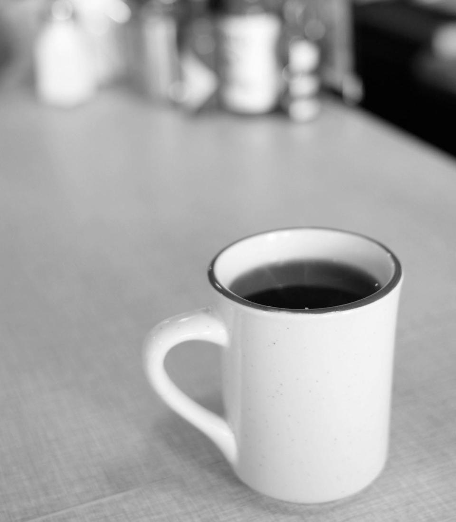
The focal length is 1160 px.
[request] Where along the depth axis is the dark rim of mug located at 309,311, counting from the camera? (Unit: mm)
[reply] Estimated at 487 millimeters.
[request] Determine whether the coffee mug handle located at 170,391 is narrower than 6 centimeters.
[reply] Yes
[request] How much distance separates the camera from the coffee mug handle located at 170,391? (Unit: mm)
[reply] 516 millimeters, roughly.
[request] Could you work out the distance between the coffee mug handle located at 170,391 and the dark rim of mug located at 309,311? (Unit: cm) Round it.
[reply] Somewhere around 8 centimeters.
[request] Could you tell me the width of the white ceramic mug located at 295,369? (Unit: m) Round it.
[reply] I'd estimate 0.11 meters.
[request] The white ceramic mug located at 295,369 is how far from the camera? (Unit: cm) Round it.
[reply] About 50 centimeters from the camera.
